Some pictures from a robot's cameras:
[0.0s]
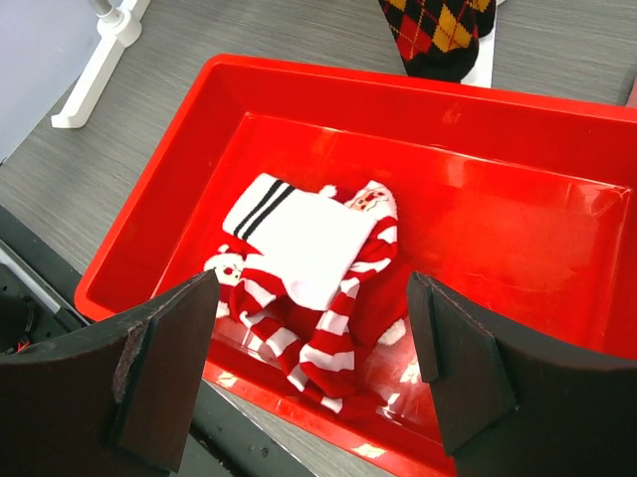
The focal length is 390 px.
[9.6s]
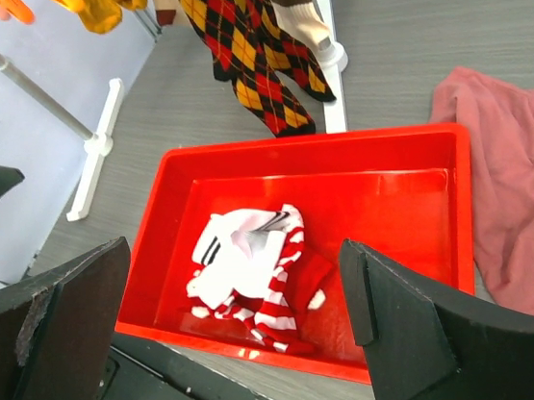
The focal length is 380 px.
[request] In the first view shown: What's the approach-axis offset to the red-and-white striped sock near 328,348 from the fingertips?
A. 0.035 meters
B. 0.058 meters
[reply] A.
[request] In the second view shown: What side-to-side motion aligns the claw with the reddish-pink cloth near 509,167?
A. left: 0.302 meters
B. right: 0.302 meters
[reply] B.
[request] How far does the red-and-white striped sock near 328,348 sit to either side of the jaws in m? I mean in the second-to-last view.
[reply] Right: 0.009 meters.
